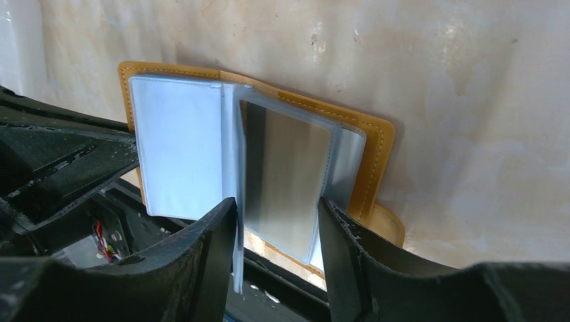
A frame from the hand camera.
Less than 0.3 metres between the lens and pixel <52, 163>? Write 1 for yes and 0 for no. 1
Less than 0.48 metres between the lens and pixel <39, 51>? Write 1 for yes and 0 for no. 1
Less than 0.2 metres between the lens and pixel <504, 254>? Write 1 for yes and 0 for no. 1
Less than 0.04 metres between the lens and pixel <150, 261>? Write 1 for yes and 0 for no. 0
